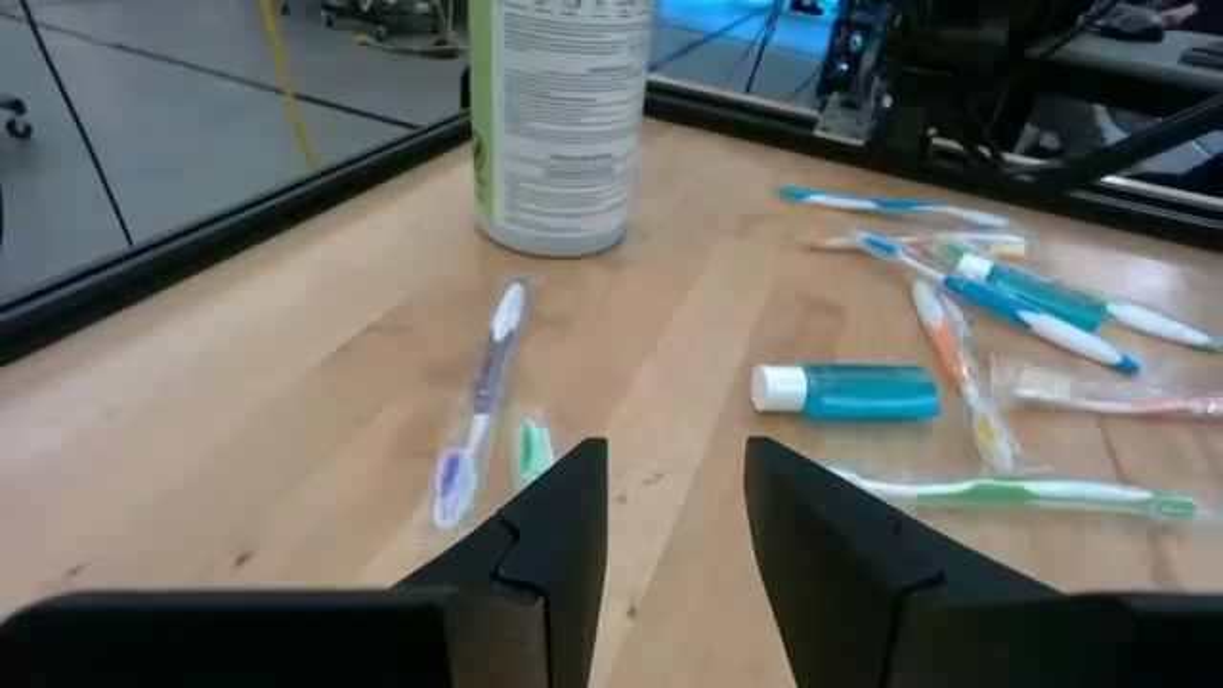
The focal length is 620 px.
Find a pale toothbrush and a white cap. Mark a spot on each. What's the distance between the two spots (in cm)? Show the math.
Pale toothbrush: pixel (941, 316), depth: about 39.2 cm
White cap: pixel (778, 381), depth: about 29.8 cm
Gap across the image: about 13.4 cm
Depth gap = 39.2 - 29.8 = 9.4 cm
Total distance = sqrt(gap across the image^2 + depth gap^2) = sqrt(13.4^2 + 9.4^2) = 16.4 cm
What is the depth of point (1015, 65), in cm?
55.1
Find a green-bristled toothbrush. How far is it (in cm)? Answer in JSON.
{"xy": [1080, 495], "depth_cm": 27.8}
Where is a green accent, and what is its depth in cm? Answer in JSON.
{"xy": [486, 41], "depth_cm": 33.9}
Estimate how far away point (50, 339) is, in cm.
29.1
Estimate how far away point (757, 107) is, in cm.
67.4
